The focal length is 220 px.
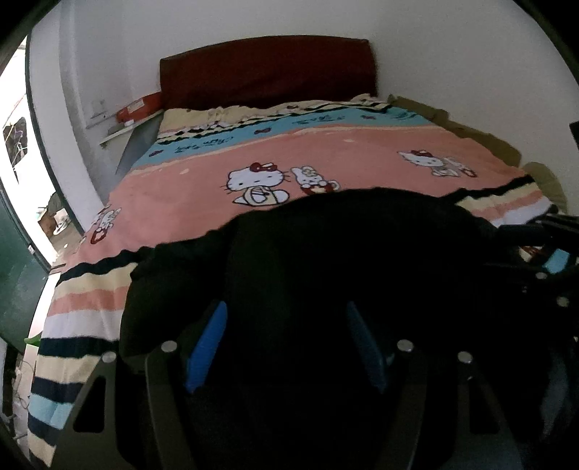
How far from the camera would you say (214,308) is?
101 millimetres

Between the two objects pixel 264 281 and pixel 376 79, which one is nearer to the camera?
pixel 264 281

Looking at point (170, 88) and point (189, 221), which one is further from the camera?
point (170, 88)

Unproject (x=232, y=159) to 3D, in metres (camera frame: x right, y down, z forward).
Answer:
(-0.164, -0.254, 0.626)

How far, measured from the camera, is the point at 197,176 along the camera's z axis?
550 millimetres

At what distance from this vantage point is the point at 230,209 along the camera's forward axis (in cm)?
40.5

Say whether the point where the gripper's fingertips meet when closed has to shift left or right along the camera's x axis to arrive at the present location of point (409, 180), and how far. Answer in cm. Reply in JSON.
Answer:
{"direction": "right", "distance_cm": 30.3}

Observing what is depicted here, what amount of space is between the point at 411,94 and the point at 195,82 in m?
1.34

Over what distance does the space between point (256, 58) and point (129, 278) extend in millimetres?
1421

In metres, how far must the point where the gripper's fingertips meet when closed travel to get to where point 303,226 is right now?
0.05

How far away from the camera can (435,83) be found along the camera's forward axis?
0.75 meters

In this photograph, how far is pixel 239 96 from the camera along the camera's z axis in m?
1.14

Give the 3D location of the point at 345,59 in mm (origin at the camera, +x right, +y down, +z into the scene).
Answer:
(403, -1265, 1101)

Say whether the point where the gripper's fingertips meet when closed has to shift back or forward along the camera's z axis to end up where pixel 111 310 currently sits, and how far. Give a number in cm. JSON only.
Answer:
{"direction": "forward", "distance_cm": 10.4}

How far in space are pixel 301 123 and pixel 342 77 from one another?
737 mm

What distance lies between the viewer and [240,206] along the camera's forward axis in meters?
0.41

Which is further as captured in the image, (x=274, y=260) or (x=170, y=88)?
(x=170, y=88)

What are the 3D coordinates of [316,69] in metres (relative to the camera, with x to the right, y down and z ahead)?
(0.194, -1.139, 1.119)

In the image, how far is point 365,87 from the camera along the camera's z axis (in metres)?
1.24

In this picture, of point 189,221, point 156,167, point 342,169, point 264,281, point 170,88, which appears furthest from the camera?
point 170,88

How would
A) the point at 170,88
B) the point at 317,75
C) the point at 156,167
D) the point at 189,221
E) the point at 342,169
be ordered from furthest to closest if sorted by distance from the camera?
the point at 317,75 > the point at 170,88 > the point at 156,167 > the point at 342,169 > the point at 189,221

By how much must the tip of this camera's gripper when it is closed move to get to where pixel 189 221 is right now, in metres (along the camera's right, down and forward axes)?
(-0.178, -0.075, 0.250)

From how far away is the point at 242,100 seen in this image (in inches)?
45.69

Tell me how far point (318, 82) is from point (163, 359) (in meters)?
1.59

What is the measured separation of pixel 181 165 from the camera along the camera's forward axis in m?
0.65

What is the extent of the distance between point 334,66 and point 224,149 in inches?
42.59

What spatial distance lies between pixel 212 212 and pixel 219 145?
1.735 ft
